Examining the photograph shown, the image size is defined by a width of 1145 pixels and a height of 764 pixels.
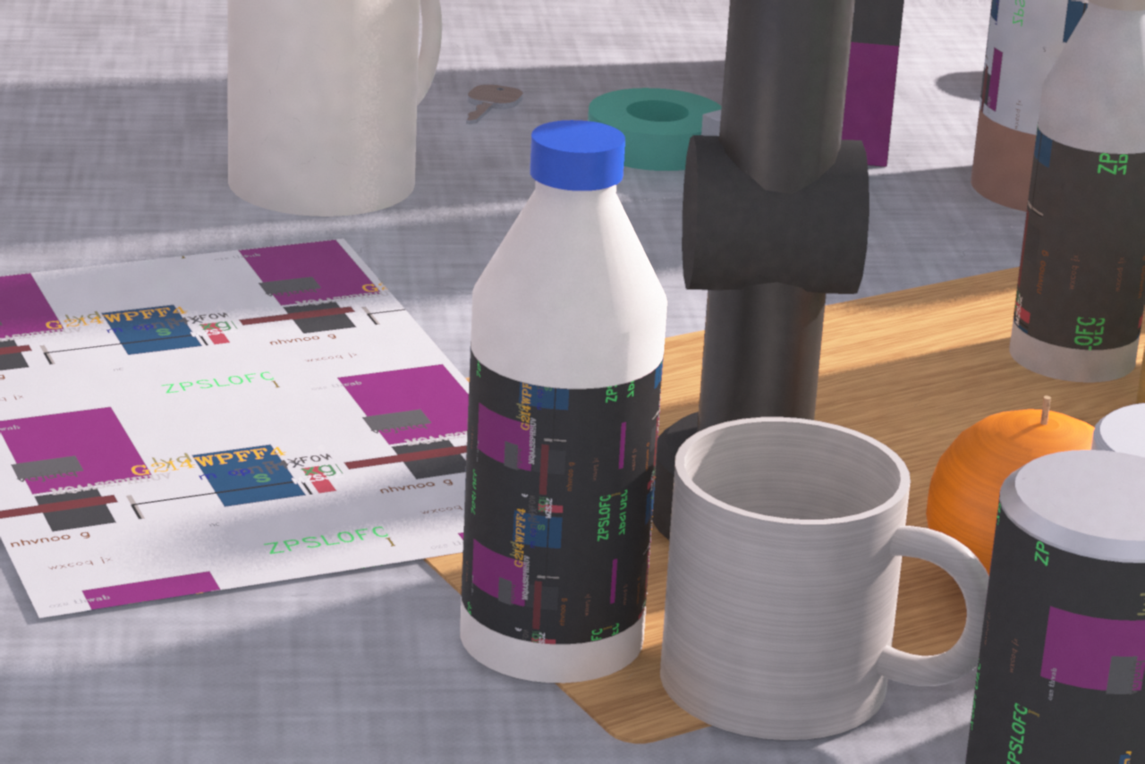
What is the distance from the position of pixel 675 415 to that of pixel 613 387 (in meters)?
0.238

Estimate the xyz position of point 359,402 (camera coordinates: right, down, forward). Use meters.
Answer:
(-0.086, 0.008, 1.142)

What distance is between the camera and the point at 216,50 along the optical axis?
5.038 feet

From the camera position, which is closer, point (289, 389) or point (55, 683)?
point (55, 683)

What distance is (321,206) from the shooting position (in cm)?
132.4

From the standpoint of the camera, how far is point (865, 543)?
905 mm

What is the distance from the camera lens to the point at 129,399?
1134 millimetres

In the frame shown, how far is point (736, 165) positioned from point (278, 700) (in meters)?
0.243

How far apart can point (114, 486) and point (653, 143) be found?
1.389 feet

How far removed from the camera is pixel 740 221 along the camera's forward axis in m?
0.980

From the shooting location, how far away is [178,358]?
3.844 feet

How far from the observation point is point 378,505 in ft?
3.487

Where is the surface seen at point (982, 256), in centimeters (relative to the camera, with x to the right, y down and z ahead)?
(19.2, -5.9, 132.2)

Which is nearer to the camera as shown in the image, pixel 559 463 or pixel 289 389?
pixel 559 463

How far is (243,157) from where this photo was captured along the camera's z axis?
133.0cm

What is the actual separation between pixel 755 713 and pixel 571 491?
0.311 feet

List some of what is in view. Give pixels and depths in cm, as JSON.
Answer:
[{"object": "mug", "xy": [794, 586], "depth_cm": 90.3}, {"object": "bottle", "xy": [563, 423], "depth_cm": 91.2}]

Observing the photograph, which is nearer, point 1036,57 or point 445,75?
point 1036,57
